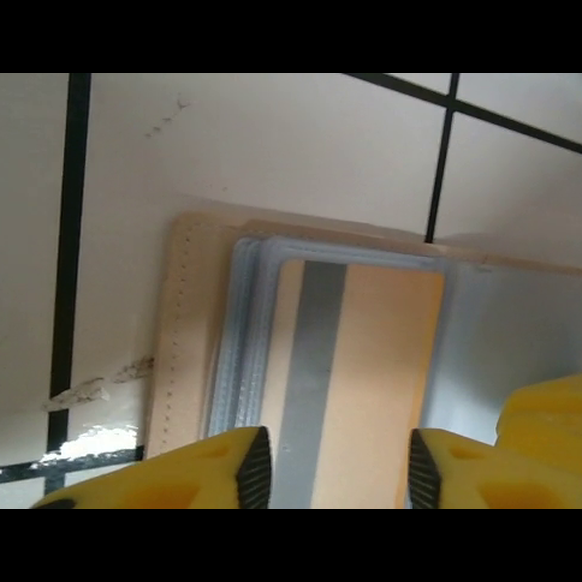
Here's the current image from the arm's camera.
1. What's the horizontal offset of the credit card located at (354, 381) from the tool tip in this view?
4 mm to the right
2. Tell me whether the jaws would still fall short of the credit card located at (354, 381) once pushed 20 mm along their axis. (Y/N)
Y
